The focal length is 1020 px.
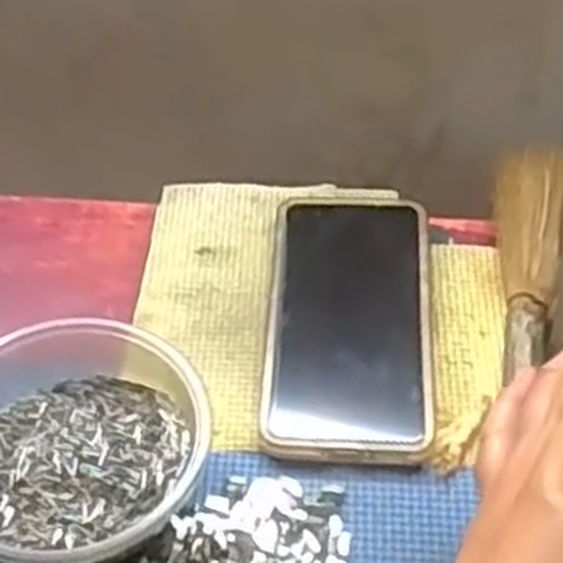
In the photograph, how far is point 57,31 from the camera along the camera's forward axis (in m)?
0.736

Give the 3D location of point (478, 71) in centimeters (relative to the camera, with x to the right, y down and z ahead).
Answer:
(12.6, -13.5, 67.3)

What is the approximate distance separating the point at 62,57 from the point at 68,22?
0.096ft

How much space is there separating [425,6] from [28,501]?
1.342 feet

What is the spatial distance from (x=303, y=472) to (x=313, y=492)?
0.040ft

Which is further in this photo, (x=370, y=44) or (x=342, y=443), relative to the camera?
(x=370, y=44)

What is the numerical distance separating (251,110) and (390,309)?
0.301 metres

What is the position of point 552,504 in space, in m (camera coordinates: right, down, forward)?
(0.078, 0.064, 0.294)

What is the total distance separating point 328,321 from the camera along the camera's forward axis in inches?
18.85

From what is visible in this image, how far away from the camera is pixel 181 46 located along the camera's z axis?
2.366 ft

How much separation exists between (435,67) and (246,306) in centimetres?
26.0

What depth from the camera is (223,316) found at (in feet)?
1.652

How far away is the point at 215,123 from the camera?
2.488 feet

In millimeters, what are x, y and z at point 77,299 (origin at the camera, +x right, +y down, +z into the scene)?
(-106, 9, 523)

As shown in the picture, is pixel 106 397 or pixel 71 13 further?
pixel 71 13

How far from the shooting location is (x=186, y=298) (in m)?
0.514

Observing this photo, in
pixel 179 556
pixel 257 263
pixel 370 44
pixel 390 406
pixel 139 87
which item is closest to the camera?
pixel 179 556

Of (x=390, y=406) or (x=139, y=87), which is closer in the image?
(x=390, y=406)

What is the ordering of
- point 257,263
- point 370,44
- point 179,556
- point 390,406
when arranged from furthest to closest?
point 370,44, point 257,263, point 390,406, point 179,556

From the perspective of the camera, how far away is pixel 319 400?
45.2 cm

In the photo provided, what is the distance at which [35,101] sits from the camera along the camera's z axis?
2.575 ft

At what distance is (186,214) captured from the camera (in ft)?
1.820

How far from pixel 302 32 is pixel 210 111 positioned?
10.2 centimetres
